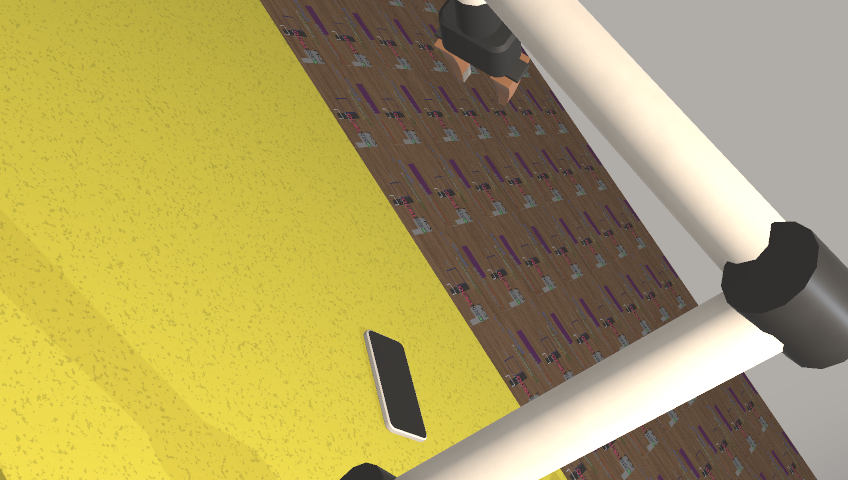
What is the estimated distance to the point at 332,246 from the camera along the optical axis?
140.9cm

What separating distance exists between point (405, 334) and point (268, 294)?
9.63 inches

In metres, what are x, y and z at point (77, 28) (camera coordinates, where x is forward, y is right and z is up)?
(1.252, -0.390, 0.238)

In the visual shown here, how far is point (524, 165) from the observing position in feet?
15.600

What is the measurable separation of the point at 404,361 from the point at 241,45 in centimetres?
50.5

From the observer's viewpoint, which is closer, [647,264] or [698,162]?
[698,162]

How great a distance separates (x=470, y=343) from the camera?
5.078ft

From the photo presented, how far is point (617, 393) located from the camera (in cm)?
84.8

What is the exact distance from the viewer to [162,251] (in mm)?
1138

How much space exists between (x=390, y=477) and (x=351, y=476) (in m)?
0.041

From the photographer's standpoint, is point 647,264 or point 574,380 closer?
point 574,380

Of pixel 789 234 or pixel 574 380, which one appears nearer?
pixel 789 234

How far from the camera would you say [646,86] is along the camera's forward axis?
2.877 feet

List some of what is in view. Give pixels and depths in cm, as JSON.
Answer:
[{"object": "phone", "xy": [394, 386], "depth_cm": 131.5}]

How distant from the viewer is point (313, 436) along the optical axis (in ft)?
3.786

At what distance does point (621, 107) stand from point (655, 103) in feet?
0.086

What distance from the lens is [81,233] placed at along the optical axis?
41.69 inches

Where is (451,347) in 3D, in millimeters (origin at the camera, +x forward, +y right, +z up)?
(1498, 37, -145)
